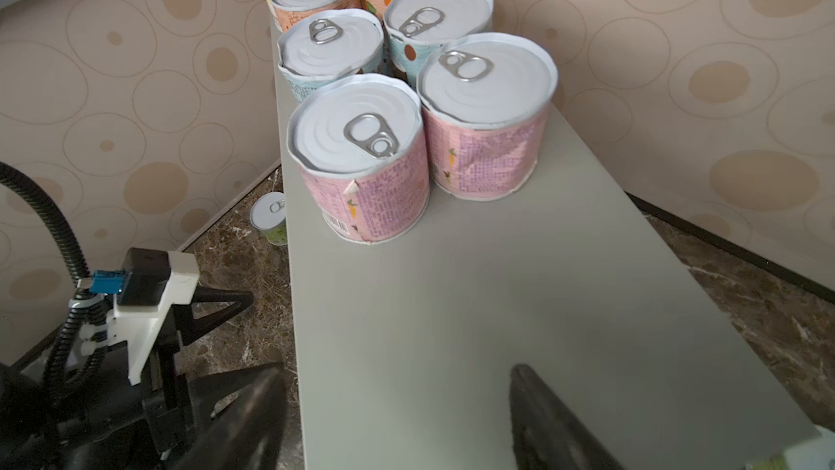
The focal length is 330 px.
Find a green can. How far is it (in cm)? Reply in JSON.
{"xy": [269, 213], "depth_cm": 59.7}
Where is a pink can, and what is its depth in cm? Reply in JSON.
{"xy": [486, 81], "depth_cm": 18.0}
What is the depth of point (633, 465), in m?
0.133
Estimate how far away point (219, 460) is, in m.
0.062
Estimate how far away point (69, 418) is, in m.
0.234
